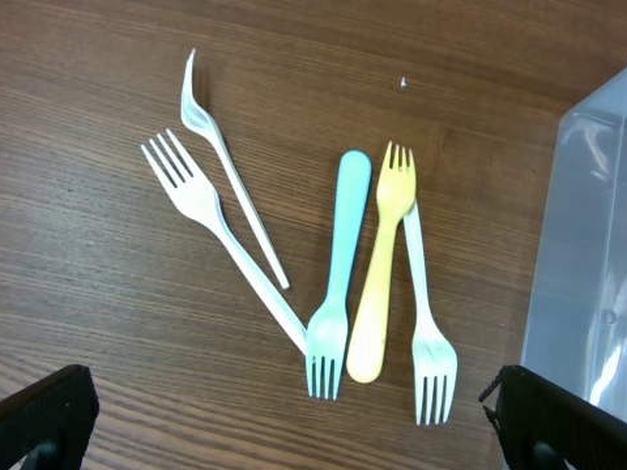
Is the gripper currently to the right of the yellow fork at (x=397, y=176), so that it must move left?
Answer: No
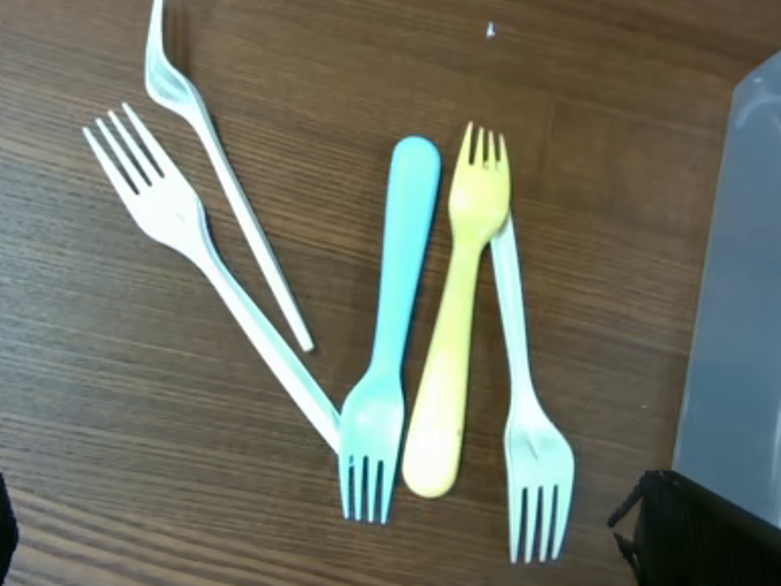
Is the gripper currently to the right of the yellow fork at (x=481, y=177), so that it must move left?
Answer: No
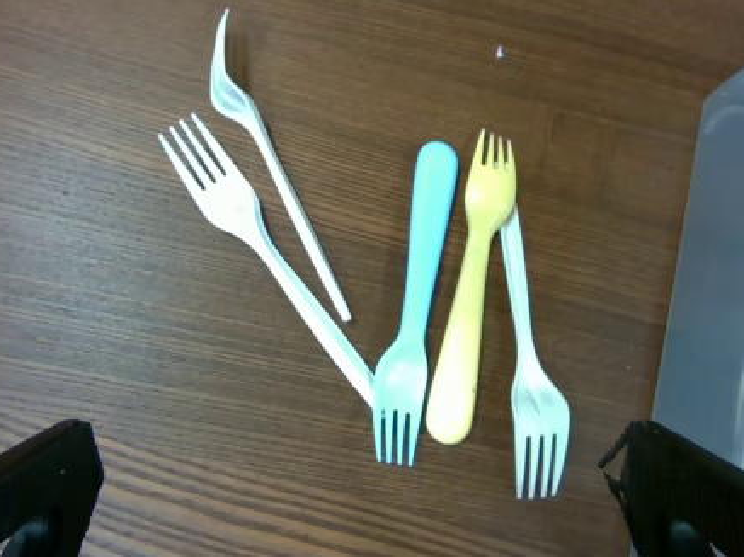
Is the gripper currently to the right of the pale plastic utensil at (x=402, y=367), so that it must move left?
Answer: No
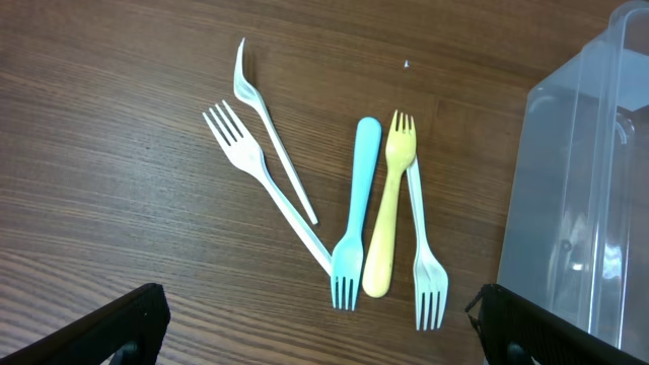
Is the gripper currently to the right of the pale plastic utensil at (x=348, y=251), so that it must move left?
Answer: No
